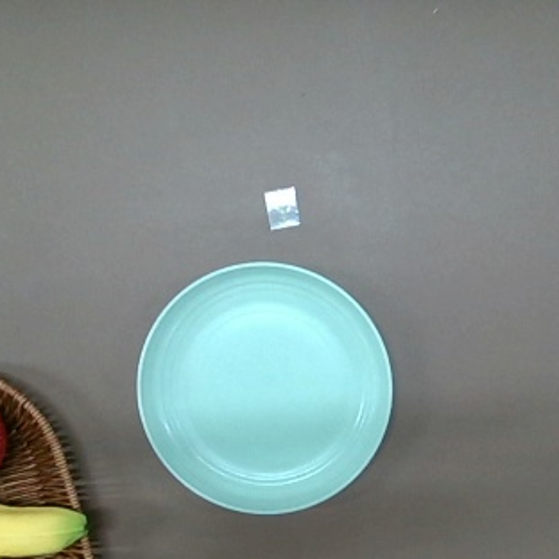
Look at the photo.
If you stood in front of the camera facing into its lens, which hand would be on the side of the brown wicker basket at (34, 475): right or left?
right
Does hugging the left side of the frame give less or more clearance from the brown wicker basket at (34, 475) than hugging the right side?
less
